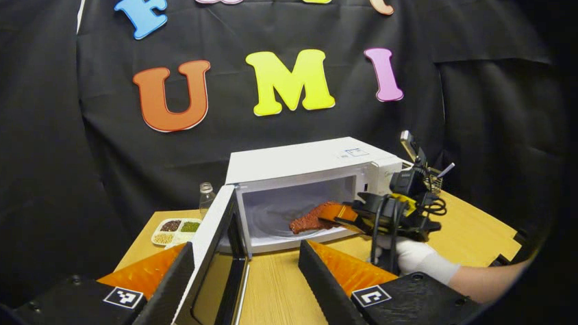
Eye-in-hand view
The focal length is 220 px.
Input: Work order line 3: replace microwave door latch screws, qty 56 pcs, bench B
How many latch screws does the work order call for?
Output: The work order calls for 56 pcs.
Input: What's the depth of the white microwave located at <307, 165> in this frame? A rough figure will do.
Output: 470 mm
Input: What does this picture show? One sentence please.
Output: A gripper camera view of an open white microwave on a wooden table, with a gloved hand and a second gripper reaching a reddish-brown item inside it.
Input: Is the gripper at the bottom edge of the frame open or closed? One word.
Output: Open
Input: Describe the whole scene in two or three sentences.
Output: A white microwave sits on a light wooden table with its door swung open, and a gloved hand on the right works a black and orange gripper at a reddish-brown item inside. To the left of it are a white divided tray and a small clear bottle. Behind is a black cloth backdrop with big colorful letters, including U, M and I.
